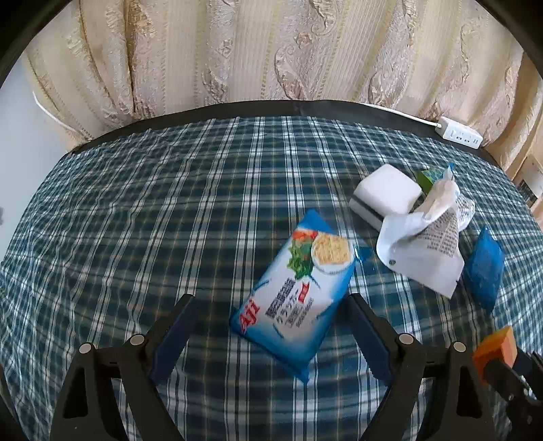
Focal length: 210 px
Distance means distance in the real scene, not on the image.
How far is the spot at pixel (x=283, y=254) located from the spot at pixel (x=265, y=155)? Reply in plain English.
A straight line from the spot at pixel (x=283, y=254) to the spot at pixel (x=265, y=155) would be 136 millimeters long.
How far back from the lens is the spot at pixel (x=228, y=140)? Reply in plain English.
The camera depth at the spot at pixel (x=228, y=140) is 238 millimeters.
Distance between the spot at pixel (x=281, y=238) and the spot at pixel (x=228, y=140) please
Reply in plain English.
The real-world distance between the spot at pixel (x=281, y=238) and the spot at pixel (x=228, y=140) is approximately 161 millimeters.
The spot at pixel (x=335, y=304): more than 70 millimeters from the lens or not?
Yes.
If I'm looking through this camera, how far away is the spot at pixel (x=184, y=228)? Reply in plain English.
From the viewpoint of this photo, the spot at pixel (x=184, y=228) is 161 millimeters away.
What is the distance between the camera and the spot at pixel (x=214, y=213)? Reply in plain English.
The spot at pixel (x=214, y=213) lies at roughly 169 millimeters from the camera.
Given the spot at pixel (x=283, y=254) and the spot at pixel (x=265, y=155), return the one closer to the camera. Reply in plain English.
Looking at the spot at pixel (x=283, y=254) and the spot at pixel (x=265, y=155), the camera sits closer to the spot at pixel (x=283, y=254).
